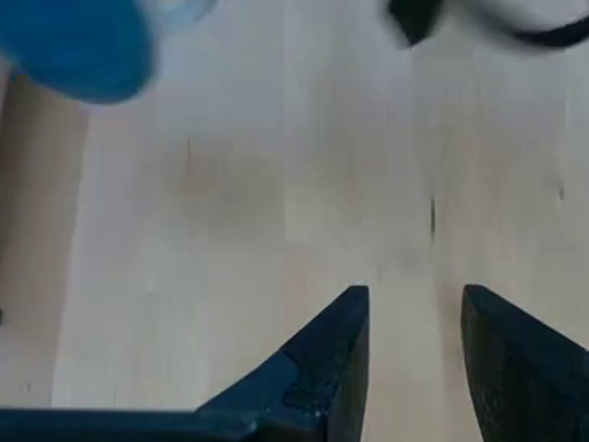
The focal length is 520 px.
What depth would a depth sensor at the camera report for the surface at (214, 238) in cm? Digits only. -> 34.6
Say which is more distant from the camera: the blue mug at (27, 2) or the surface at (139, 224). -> surface at (139, 224)
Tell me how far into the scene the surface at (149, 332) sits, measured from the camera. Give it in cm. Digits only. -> 33.2
